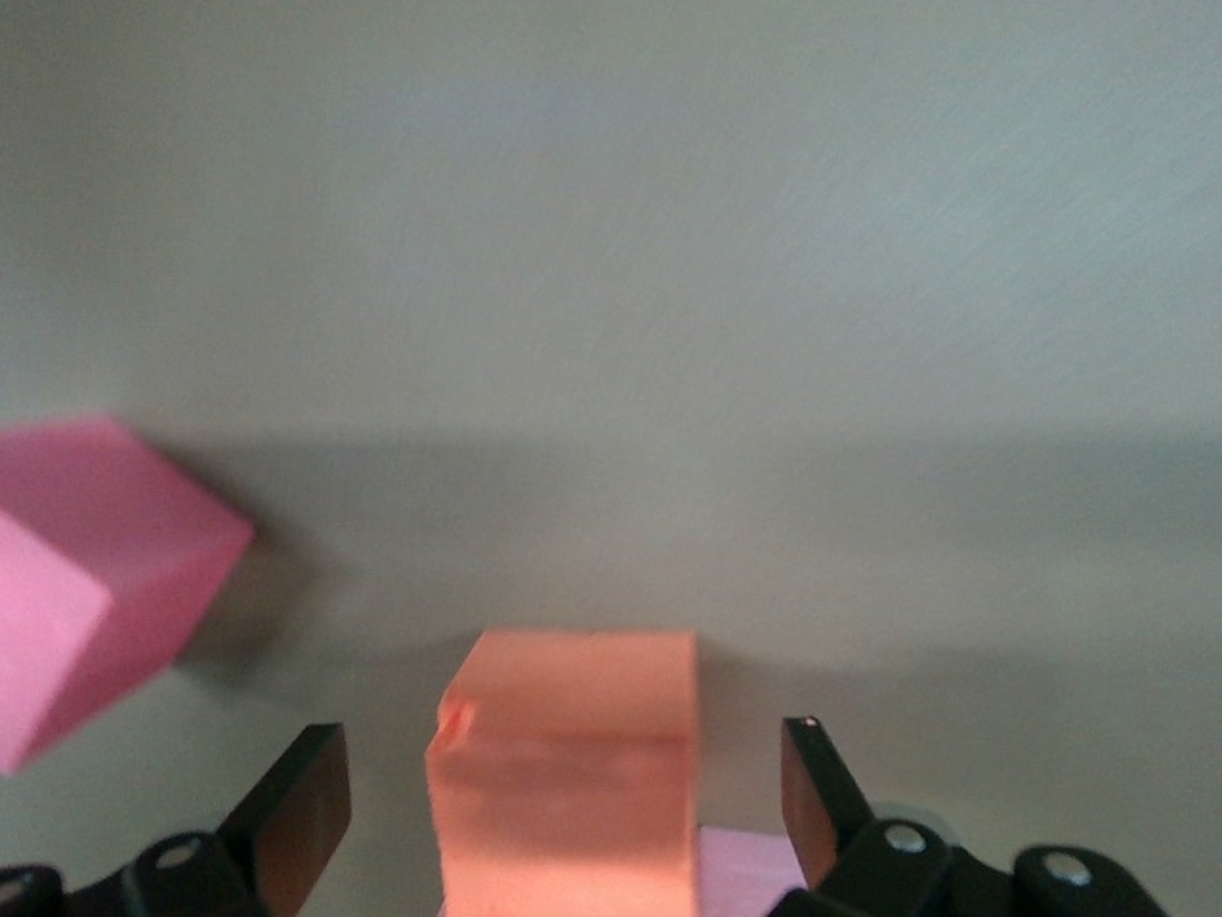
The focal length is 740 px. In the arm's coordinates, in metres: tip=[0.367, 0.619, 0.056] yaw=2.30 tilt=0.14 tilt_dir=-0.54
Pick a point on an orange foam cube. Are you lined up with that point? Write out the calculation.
Orange foam cube: pixel (562, 755)
Where the gripper would land: (573, 711)
Gap right in the picture: about -0.001 m
Gap up in the picture: about -0.006 m
Picture right, in the arm's axes = (cos(yaw), sin(yaw)) = (cos(2.30), sin(2.30)) = (-0.666, 0.746)
Picture up, in the arm's axes = (-sin(yaw), cos(yaw)) = (-0.746, -0.666)
Move = gap right * picture right + gap up * picture up = -0.001 * (-0.666, 0.746) + (-0.006) * (-0.746, -0.666) = (0.005, 0.003) m
Target = tip + move = (0.367, 0.619) + (0.005, 0.003) = (0.372, 0.622) m
Length of the move = sqrt(0.005^2 + 0.003^2) = 0.006 m
Lined up (within 0.02 m)? 0.006 < 0.02, so yes
